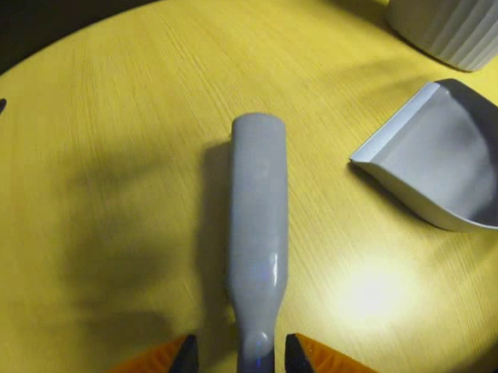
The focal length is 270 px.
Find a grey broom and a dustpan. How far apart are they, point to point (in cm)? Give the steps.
Grey broom: pixel (255, 247), depth ≈ 12.6 cm
Dustpan: pixel (448, 161), depth ≈ 20.4 cm
Offset across the image ≈ 20.8 cm
Depth offset = 20.4 - 12.6 = 7.8 cm
Distance = sqrt(offset across the image^2 + depth offset^2) = sqrt(20.8^2 + 7.8^2) = 22.2 cm
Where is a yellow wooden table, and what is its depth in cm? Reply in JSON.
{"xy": [106, 187], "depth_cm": 19.1}
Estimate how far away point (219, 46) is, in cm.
22.7
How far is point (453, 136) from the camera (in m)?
0.212
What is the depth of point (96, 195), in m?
0.189
